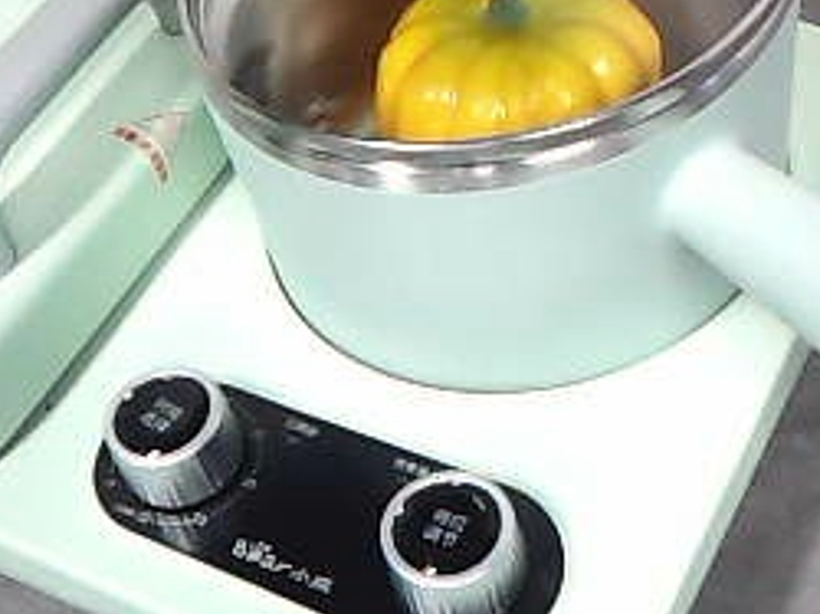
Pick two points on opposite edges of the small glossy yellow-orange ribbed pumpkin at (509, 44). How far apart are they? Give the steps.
Real span ≈ 7.5 cm
Endpoints: (379, 63), (652, 24)
Span in the image = √((652 - 379)² + (63 - 24)²) = 276 px
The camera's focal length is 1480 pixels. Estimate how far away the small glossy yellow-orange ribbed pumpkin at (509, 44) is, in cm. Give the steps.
Distance = focal length × real span / span in the image = 1480 × 7.5 / 276 = 40.2 cm
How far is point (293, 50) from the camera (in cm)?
40.7
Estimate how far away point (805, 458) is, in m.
0.427
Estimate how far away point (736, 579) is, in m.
0.408
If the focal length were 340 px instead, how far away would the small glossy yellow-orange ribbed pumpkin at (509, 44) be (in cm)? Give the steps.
Distance = focal length × real span / span in the image = 340 × 7.5 / 276 = 9.2 cm
